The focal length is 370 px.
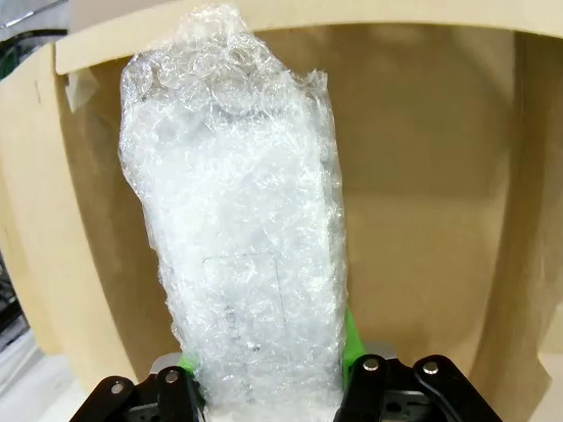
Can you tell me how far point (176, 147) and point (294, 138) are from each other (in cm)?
2.8

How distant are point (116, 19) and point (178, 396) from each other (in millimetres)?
115

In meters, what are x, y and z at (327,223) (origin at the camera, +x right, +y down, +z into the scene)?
(0.012, 0.003, 0.094)

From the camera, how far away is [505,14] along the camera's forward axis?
71mm

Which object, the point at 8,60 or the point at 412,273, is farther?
the point at 8,60

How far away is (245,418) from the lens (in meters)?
0.113

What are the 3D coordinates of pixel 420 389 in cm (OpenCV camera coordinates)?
(4.0, 5.1, 9.3)

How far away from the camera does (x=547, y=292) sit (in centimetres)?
12.4

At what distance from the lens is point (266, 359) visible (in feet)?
0.344

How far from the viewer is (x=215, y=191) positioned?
9.0cm

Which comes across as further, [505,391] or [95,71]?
[505,391]

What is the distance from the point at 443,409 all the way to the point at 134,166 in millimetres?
104

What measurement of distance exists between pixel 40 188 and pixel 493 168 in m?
0.220

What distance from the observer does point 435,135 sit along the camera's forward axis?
170mm

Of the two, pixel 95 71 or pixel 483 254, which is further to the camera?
pixel 483 254

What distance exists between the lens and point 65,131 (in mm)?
122

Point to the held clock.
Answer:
(237, 234)

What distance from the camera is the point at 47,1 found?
107.9 cm
